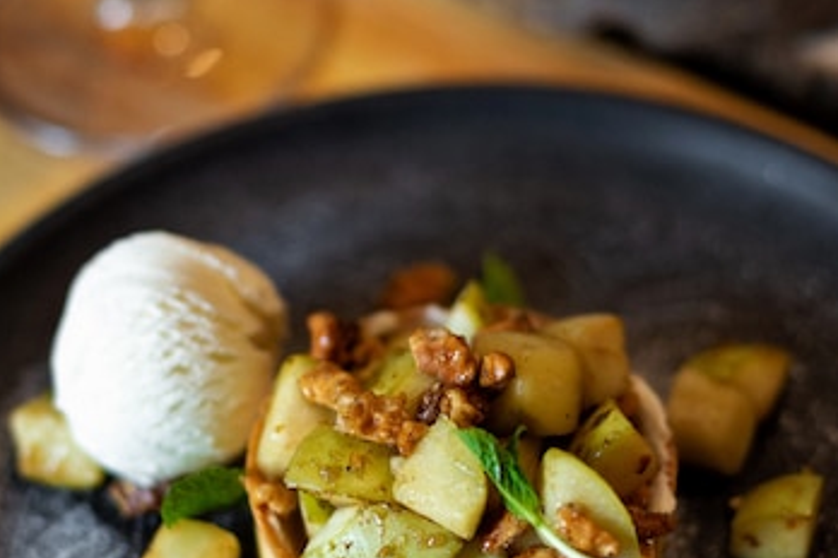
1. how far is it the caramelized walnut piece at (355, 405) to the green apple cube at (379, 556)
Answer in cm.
3.0
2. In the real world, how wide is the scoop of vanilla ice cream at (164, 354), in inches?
2.0
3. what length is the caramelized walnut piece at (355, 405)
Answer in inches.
0.9
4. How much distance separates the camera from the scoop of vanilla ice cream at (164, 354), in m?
0.579
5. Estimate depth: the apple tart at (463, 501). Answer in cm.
52.8
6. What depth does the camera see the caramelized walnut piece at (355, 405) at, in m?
0.546
